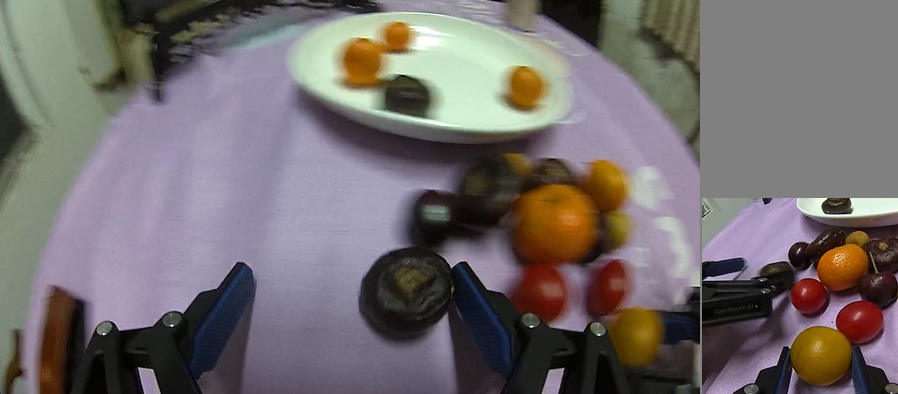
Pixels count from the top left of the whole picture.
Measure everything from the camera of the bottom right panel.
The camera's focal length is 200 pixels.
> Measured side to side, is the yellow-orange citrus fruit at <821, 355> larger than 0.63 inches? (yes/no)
Yes
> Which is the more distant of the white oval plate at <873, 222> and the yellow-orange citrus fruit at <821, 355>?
The white oval plate
